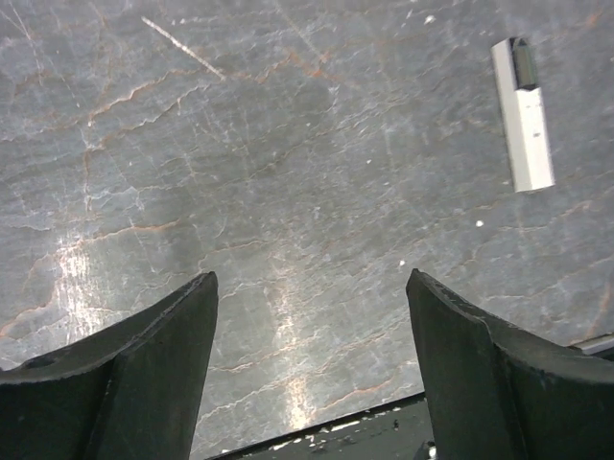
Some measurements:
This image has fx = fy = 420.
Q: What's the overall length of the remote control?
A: 156 millimeters
